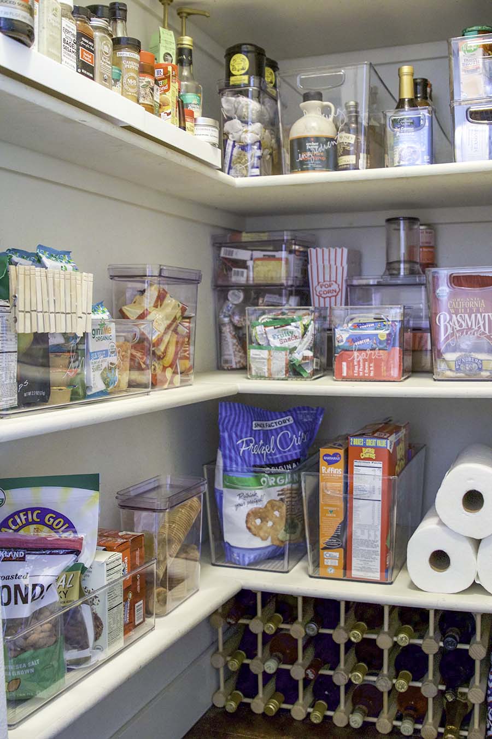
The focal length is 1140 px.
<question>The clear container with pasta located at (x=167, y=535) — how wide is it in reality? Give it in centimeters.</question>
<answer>14.3 cm or so.</answer>
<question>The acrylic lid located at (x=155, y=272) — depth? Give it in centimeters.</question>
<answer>The acrylic lid located at (x=155, y=272) sits about 207.8 cm away.</answer>
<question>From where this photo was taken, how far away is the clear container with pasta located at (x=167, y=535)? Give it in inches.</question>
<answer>Maybe 80.7 in.</answer>
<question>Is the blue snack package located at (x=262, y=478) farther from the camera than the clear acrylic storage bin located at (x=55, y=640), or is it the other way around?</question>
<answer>It would be the blue snack package.</answer>
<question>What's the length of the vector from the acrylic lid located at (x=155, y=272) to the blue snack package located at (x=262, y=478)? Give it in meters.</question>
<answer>About 0.504 m.</answer>
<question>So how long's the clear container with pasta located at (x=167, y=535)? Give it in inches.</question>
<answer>It's 9.5 in long.</answer>
